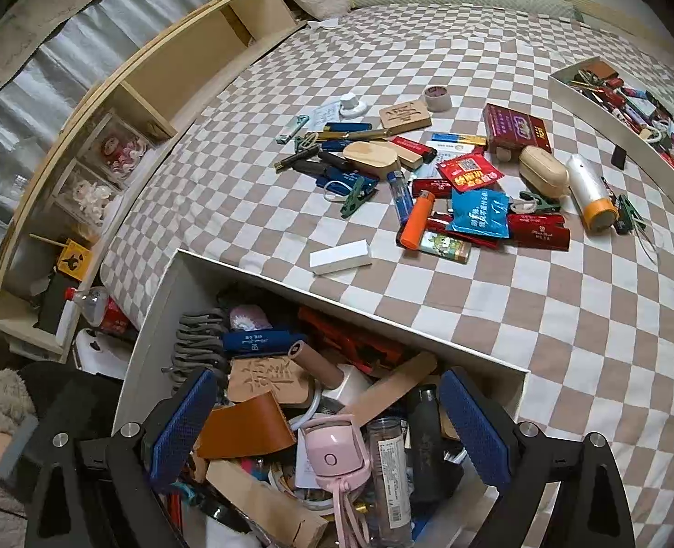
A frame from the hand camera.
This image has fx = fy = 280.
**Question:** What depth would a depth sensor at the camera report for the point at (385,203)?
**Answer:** approximately 33.9 cm

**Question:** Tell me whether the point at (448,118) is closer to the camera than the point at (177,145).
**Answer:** yep

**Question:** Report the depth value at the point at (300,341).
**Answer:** approximately 19.5 cm

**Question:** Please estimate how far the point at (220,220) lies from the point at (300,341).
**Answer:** approximately 31.3 cm

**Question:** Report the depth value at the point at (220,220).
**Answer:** approximately 42.7 cm

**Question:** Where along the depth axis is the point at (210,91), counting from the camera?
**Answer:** approximately 74.0 cm

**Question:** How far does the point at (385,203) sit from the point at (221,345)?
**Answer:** approximately 24.5 cm

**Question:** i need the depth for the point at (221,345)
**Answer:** approximately 25.0 cm

